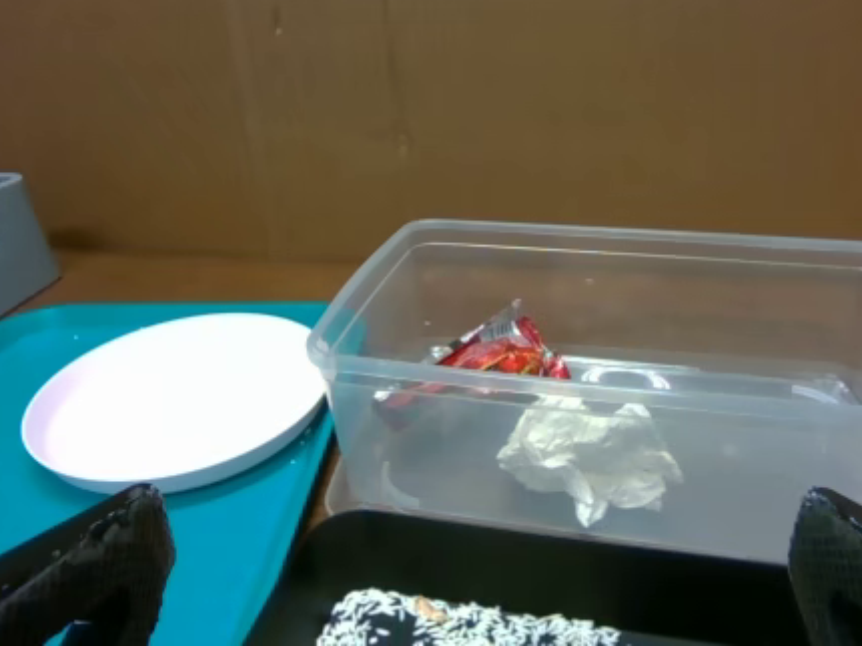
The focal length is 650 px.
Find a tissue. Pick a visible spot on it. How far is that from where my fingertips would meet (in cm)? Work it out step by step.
Where the fingertips would meet: at (475, 521), depth ≈ 9.5 cm
Tissue: at (588, 454), depth ≈ 29.6 cm
Forward = object depth − fingertip depth = 29.6 − 9.5 = 20.1 cm
Right of the fingertips ≈ 5.1 cm
Down from the fingertips ≈ 4.4 cm
Straight-line distance = √(forward² + right² + down²) = √(20.1² + 5.1² + 4.4²) = 21.2 cm
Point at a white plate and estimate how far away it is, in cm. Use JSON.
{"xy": [191, 396], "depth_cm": 43.3}
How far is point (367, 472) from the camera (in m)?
0.330
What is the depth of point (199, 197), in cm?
65.5
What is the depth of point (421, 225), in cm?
43.6
